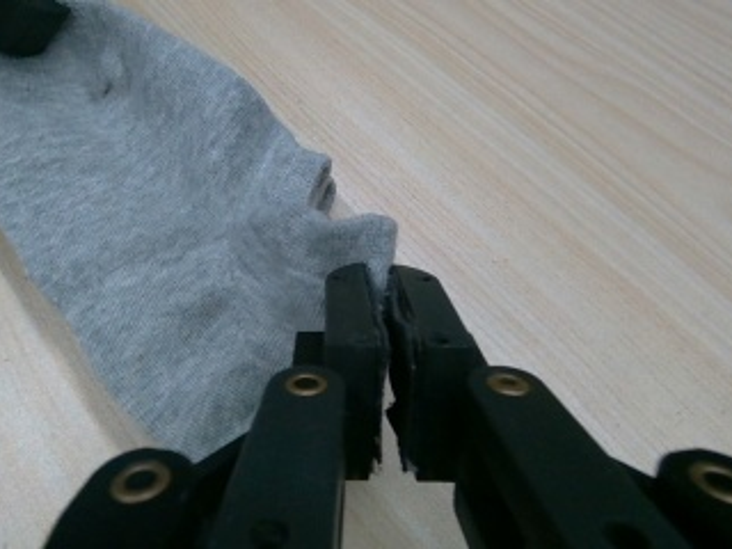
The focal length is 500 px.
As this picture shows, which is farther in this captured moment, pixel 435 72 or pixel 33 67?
pixel 435 72

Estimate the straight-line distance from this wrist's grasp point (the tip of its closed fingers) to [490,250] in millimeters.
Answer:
62

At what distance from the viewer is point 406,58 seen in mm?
196

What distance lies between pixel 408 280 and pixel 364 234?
14 millimetres

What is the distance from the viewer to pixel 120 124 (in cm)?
13.8

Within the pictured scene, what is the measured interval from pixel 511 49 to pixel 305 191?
13.9 centimetres

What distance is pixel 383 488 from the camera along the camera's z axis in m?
0.123

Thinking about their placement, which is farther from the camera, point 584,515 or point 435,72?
point 435,72

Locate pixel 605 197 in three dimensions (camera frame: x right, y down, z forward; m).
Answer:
(0.082, -0.027, 0.176)

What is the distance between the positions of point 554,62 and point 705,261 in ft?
0.318

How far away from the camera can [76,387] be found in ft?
0.404

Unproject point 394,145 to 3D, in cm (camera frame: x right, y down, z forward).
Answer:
(1.0, -4.5, 17.5)

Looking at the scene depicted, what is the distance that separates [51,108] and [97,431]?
0.091 metres

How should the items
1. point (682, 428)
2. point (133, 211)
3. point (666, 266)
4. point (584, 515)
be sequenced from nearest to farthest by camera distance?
point (584, 515) < point (133, 211) < point (682, 428) < point (666, 266)

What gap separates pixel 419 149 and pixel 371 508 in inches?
4.56

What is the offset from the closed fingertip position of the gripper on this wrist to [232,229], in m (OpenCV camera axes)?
(-0.033, -0.017, 0.003)

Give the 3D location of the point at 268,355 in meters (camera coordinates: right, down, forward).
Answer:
(-0.020, 0.017, 0.101)

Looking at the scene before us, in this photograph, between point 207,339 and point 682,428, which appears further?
point 682,428

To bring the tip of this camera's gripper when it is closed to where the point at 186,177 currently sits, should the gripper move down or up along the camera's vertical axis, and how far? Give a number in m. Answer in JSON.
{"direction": "up", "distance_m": 0.032}

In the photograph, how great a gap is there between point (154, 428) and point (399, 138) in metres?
0.125

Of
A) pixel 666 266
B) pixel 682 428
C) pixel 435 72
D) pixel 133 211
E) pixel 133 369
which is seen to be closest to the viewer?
pixel 133 369

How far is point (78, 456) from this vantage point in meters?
0.116

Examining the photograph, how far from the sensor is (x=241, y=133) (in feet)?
0.408

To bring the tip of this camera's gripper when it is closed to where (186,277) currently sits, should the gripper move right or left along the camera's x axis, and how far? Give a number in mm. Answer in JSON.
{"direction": "left", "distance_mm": 42}

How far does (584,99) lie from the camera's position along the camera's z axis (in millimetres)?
199

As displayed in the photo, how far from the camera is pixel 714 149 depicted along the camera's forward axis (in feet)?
0.641

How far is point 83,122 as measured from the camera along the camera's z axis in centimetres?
13.7
